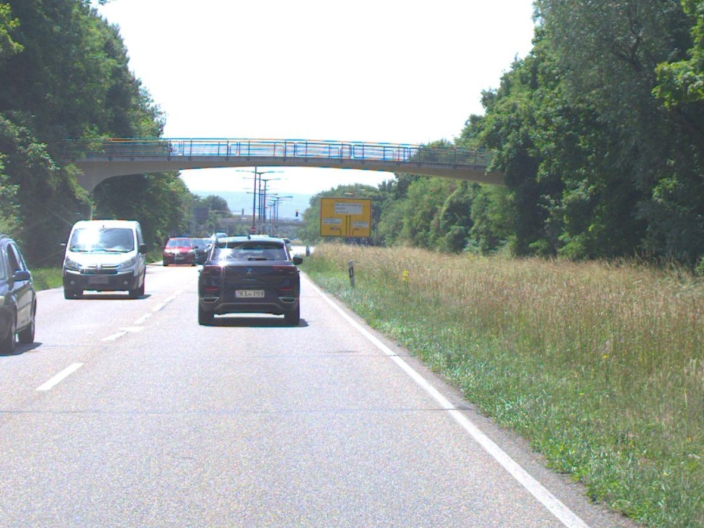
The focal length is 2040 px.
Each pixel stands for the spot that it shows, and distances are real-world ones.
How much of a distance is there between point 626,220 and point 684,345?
2362 inches

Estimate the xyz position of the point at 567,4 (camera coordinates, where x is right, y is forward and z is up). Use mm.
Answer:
(6834, 64945, 8160)

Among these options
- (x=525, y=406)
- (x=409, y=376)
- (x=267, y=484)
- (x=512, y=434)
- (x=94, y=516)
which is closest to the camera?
(x=94, y=516)

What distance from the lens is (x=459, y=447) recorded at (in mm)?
14901

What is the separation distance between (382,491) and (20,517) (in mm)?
2452

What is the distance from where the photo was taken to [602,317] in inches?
894

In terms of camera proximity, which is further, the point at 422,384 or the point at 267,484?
the point at 422,384

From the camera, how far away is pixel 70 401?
18640mm

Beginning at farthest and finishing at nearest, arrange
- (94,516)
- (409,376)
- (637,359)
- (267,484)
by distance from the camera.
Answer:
(409,376) > (637,359) > (267,484) > (94,516)

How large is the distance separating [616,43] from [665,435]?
162 ft

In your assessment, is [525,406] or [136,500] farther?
[525,406]

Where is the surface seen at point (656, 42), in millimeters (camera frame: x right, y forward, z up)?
(9596, 64874, 6944)

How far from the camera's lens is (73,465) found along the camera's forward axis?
13.6 meters

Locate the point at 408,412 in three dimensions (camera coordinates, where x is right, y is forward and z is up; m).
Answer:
(0.49, 17.75, -1.28)

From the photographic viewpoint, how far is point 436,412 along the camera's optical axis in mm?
17771

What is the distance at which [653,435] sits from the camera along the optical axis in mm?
16225

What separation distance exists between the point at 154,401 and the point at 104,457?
15.3 feet

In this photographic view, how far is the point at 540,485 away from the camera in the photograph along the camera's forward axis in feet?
41.8

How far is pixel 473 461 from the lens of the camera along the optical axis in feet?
46.0

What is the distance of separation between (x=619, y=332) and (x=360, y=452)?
30.3 ft

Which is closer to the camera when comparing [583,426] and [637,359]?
[583,426]

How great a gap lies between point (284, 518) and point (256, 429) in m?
5.05

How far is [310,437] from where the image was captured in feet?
51.3
